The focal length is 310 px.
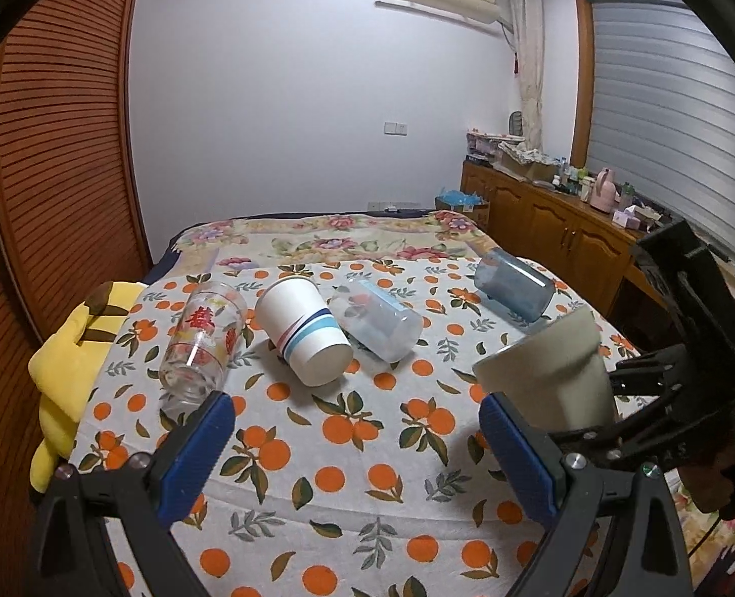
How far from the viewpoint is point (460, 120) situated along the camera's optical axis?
2.061 meters

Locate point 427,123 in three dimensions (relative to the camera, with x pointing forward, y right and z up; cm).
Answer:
(202.9, 45.3, 131.2)

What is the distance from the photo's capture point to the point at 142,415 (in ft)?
0.673

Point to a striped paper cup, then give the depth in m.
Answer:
(306,331), 0.246 m

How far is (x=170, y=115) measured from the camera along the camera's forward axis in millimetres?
1496

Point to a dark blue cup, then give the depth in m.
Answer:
(513, 285), 0.363 m

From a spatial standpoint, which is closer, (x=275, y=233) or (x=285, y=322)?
(x=285, y=322)

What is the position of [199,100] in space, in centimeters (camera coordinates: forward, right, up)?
(151.7, -109.2, 132.1)

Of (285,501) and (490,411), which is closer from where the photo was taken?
(490,411)

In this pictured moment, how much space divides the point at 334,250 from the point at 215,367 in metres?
0.936

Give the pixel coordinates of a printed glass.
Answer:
(202, 346)

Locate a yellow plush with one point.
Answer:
(63, 371)

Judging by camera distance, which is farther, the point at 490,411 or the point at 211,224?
the point at 211,224

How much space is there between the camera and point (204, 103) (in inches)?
60.75

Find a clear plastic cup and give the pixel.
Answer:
[379, 321]

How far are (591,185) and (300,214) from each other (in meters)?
1.632

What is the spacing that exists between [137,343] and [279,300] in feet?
0.609

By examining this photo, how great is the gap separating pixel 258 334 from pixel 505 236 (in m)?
1.930

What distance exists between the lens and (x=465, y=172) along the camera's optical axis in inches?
88.70

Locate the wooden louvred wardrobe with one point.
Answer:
(43, 184)

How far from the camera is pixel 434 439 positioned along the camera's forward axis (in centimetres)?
22.6

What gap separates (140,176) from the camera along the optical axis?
1.646 metres

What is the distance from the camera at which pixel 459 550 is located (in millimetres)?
146
